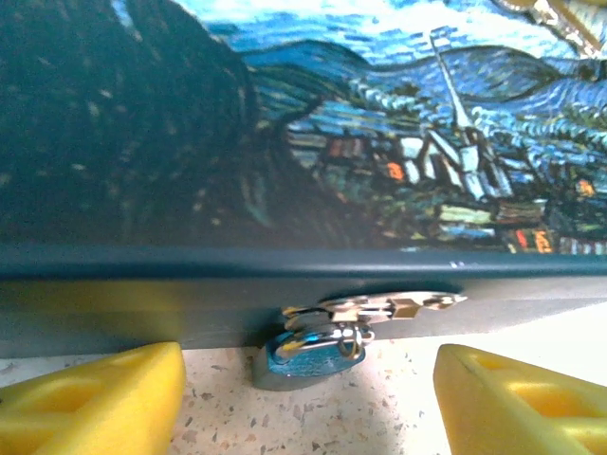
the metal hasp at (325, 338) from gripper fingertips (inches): 0.7
